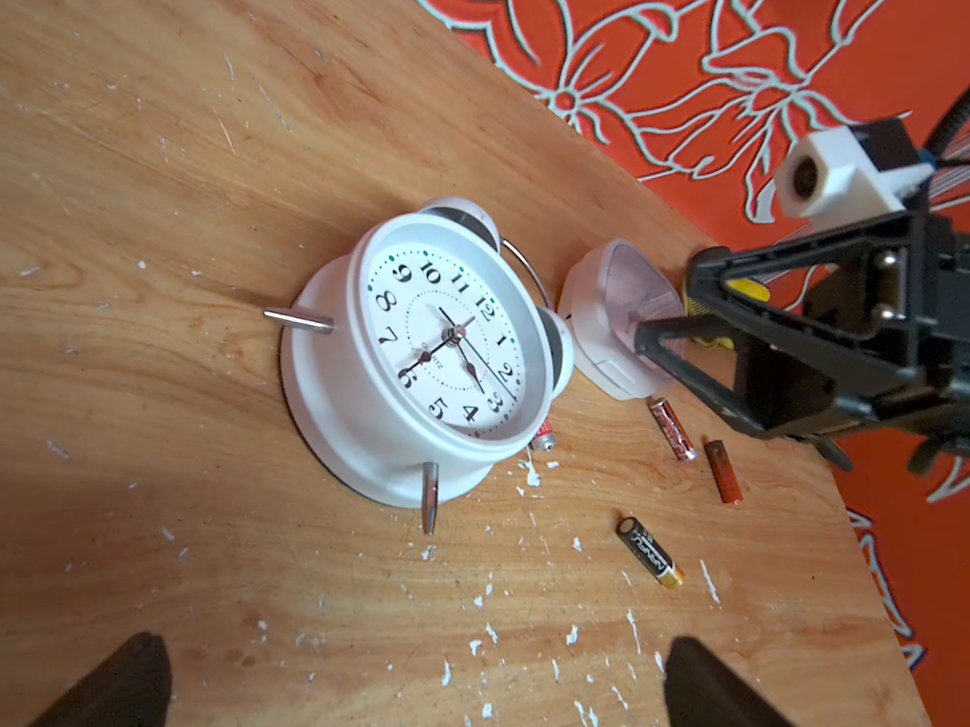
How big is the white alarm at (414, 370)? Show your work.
Actual size ≈ 12.0 cm
Endpoints: (311, 450), (523, 287)
Size in pixels = √((523 − 311)² + (450 − 287)²) = 267 px
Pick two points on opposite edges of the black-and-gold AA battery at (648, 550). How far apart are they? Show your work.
Actual size ≈ 5.2 cm
Endpoints: (622, 521), (678, 585)
Size in pixels = √((678 − 622)² + (585 − 521)²) = 85 px
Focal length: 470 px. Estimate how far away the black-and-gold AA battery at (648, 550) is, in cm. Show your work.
Depth = focal length × actual size / size in pixels = 470 × 5.2 / 85 = 28.8 cm
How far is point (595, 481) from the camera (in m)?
0.29
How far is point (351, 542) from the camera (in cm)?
18.7
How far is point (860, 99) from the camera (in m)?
0.53
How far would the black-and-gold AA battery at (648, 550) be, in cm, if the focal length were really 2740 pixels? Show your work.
Depth = focal length × actual size / size in pixels = 2740 × 5.2 / 85 = 167.6 cm
